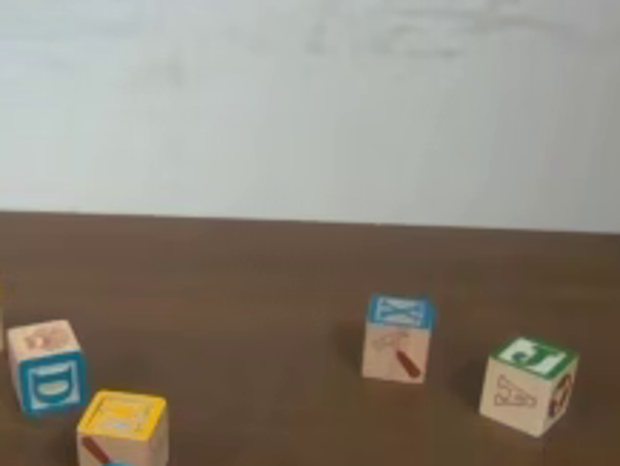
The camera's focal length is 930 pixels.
lens-to-surface at column 464, row 421 distance: 44 cm
Distance (the surface at column 90, row 81, the surface at column 47, row 35): 4 cm
farther object (the surface at column 52, row 184 | the surface at column 264, row 344): the surface at column 52, row 184
the surface at column 472, row 64 range from camera: 61 cm
the surface at column 47, row 35 depth estimate: 60 cm
